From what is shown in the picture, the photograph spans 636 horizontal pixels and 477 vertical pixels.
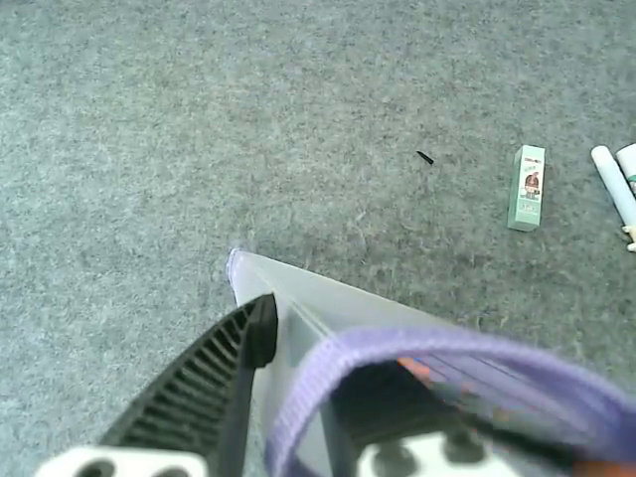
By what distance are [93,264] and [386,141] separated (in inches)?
7.49

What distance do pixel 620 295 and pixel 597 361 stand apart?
44 mm

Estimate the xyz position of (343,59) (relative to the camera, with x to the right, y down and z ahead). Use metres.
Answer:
(0.021, -0.108, 0.281)

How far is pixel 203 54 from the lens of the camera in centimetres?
27.6

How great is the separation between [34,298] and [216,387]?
0.728ft

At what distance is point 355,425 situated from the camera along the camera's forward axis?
7.8cm

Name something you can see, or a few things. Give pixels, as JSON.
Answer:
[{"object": "pouch", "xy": [329, 319]}]

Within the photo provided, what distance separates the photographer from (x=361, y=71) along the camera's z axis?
281 mm

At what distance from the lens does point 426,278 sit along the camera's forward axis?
278 millimetres

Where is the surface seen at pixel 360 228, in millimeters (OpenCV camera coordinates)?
(32, -3, 277)

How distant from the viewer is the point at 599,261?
0.939 ft

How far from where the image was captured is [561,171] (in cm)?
28.7

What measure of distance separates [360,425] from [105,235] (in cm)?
23.2

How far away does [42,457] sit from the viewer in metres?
0.259

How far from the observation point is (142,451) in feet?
0.237
